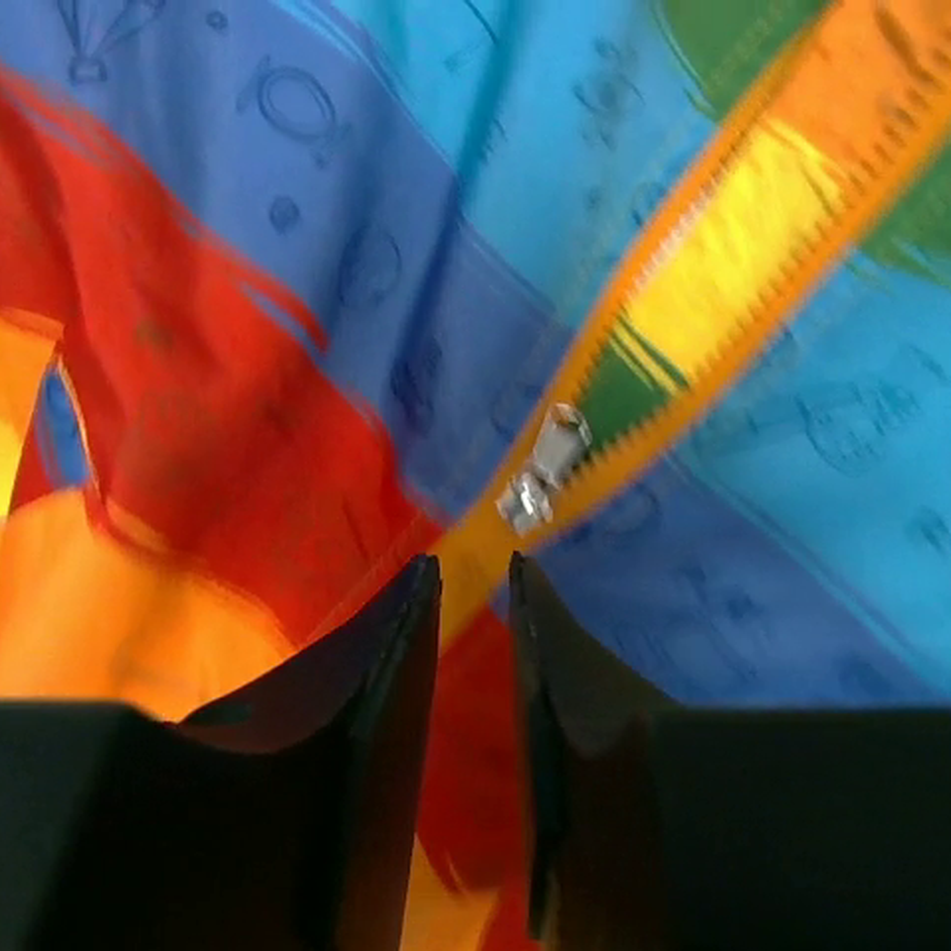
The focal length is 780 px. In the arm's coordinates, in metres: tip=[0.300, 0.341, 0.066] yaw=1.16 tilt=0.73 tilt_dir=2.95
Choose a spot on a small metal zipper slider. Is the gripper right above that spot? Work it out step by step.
Small metal zipper slider: pixel (533, 504)
Going straight down, the gripper lands at: (506, 534)
Error right in the picture ≈ 0.006 m
Error up in the picture ≈ 0.008 m
Picture right, in the arm's axes = (cos(yaw), sin(yaw)) = (cos(1.16), sin(1.16)) = (0.399, 0.917)
Picture up, in the arm's axes = (-sin(yaw), cos(yaw)) = (-0.917, 0.399)
Move = error right × picture right + error up × picture up = 0.006 × (0.399, 0.917) + 0.008 × (-0.917, 0.399) = (-0.005, 0.009) m
New position = tip + move = (0.300, 0.341) + (-0.005, 0.009) = (0.295, 0.350) m
Length of the move = √((-0.005)² + 0.009²) = 0.010 m
Lined up (within 0.02 m)? 0.010 < 0.02, so yes
